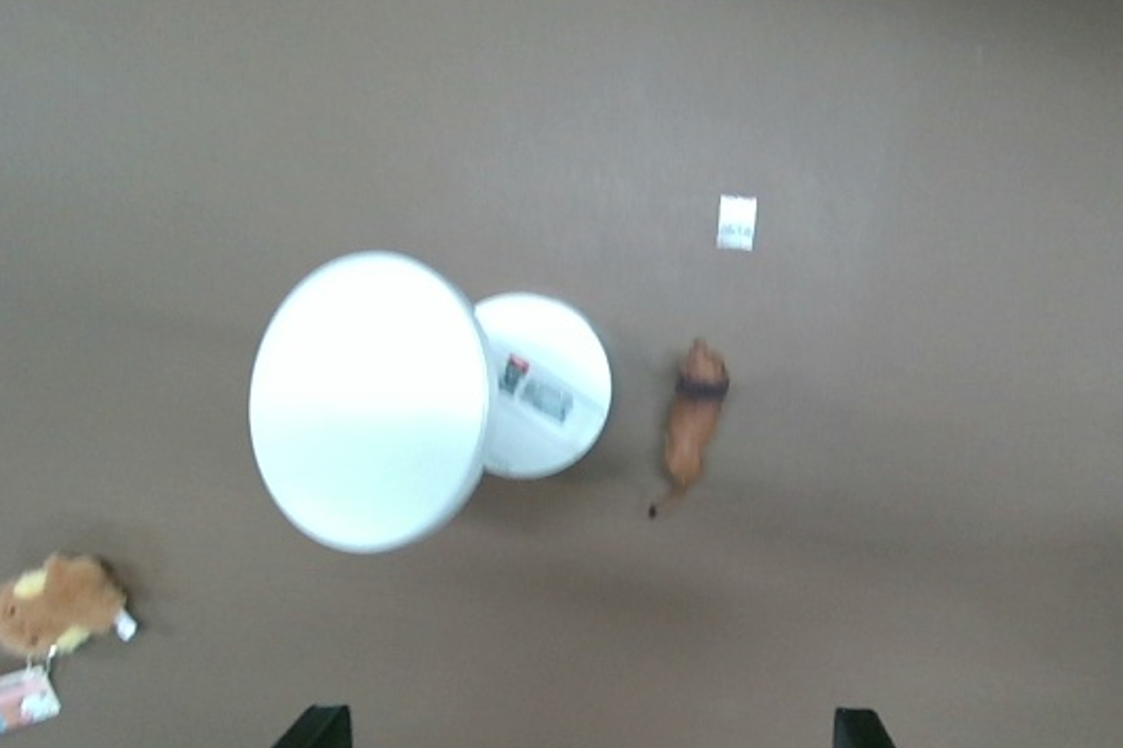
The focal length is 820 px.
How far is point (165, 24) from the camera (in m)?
0.528
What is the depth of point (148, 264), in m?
0.550
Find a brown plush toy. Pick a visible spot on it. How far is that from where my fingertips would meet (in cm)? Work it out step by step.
Where the fingertips would meet: at (595, 726), depth ≈ 16.4 cm
Brown plush toy: at (62, 603), depth ≈ 55.4 cm
Ahead = object depth - fingertip depth = 55.4 - 16.4 = 39.0 cm
Right of the fingertips ≈ -39.0 cm
Down from the fingertips ≈ 6.5 cm
Straight-line distance = √(ahead² + right² + down²) = √(39.0² + (-39.0)² + 6.5²) = 55.5 cm
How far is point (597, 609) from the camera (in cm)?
58.7
